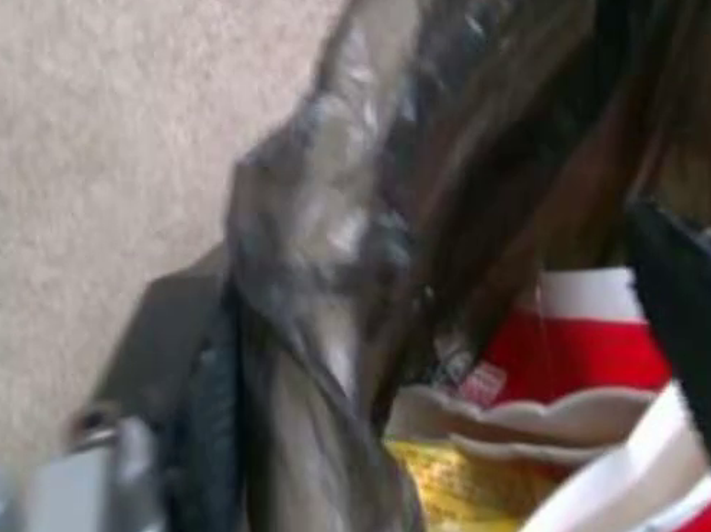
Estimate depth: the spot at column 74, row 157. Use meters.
0.35 m
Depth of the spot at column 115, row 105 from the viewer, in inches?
14 in
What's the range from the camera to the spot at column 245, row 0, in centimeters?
38 cm
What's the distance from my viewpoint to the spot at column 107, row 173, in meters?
0.35 m
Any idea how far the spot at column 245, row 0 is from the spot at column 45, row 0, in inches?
4 in
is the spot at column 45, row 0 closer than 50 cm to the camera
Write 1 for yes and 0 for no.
1
